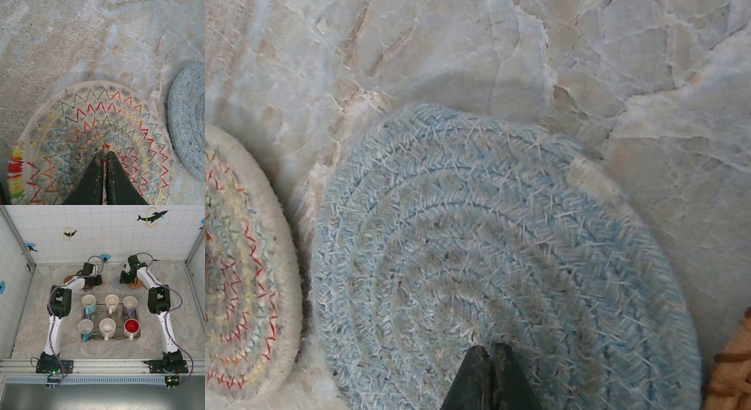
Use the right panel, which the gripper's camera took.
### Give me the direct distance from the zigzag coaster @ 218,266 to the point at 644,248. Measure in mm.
150 millimetres

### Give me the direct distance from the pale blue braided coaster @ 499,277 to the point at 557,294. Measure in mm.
14 millimetres

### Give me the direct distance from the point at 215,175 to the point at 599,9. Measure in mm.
134 millimetres

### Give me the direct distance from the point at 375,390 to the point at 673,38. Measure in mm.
114 millimetres

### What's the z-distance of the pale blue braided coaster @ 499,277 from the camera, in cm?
9.3 centimetres

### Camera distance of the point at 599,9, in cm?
8.2 centimetres

